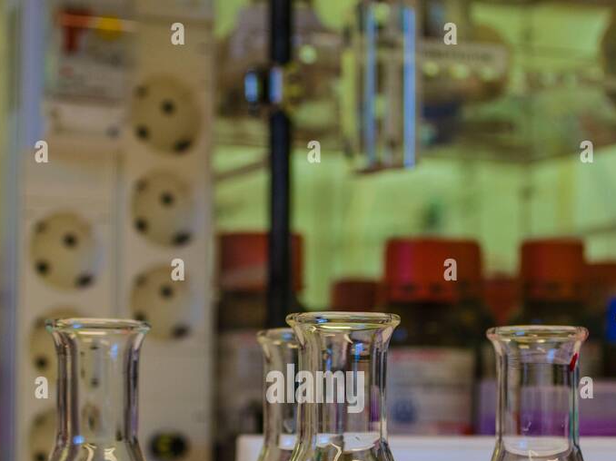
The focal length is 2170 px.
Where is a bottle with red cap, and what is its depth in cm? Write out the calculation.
Location: (433, 334)
Opposite edges: (432, 433), (433, 240)
Apparent span = sqrt((433 - 432)**2 + (433 - 240)**2) = 193 px
Physical span ~ 9.1 cm
Distance from the camera = focal length * physical span / apparent span = 2170 * 9.1 / 193 = 102.3 cm
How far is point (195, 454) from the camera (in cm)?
107.6
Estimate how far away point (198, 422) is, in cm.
107.8
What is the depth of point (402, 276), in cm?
101.7
